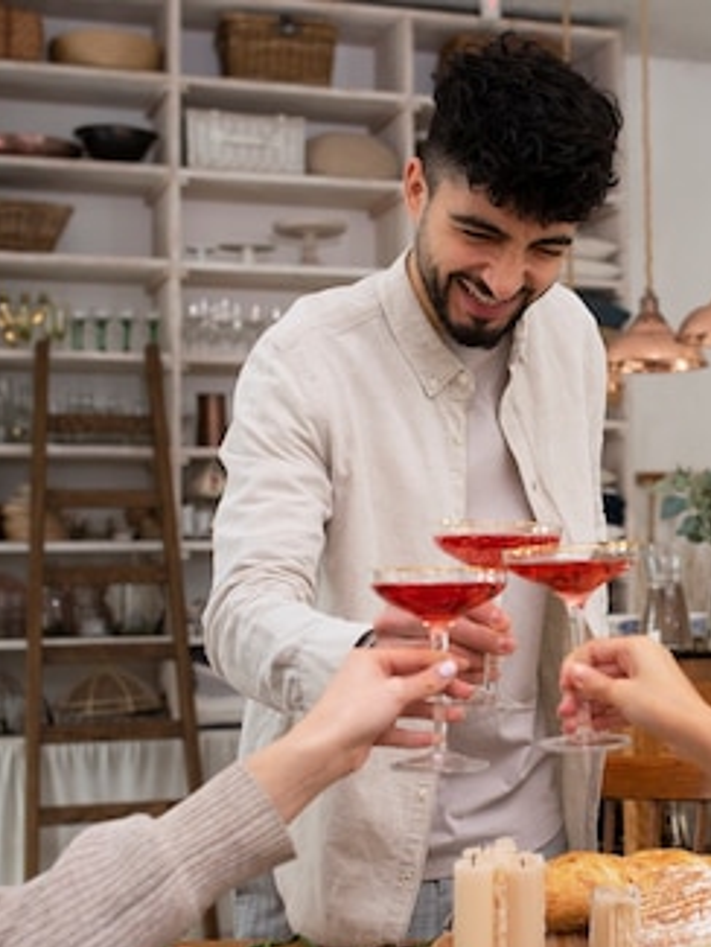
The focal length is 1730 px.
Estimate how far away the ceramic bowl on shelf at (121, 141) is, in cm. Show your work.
Opposite edges: (74, 133), (157, 141)
Physical size ≈ 31.9 cm
Size in the image = sqrt((157 - 74)^2 + (141 - 133)^2) = 83 px
Distance from the camera = focal length * physical size / size in the image = 1730 * 31.9 / 83 = 664.9 cm
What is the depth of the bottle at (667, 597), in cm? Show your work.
Opposite edges: (660, 543), (673, 649)
Physical size ≈ 32.3 cm
Size in the image = sqrt((673 - 660)^2 + (649 - 543)^2) = 107 px
Distance from the camera = focal length * physical size / size in the image = 1730 * 32.3 / 107 = 522.2 cm
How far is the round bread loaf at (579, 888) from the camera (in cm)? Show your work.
Opposite edges: (544, 880), (628, 880)
Physical size ≈ 9.1 cm
Size in the image = 628 - 544 = 84 px
Distance from the camera = focal length * physical size / size in the image = 1730 * 9.1 / 84 = 187.4 cm
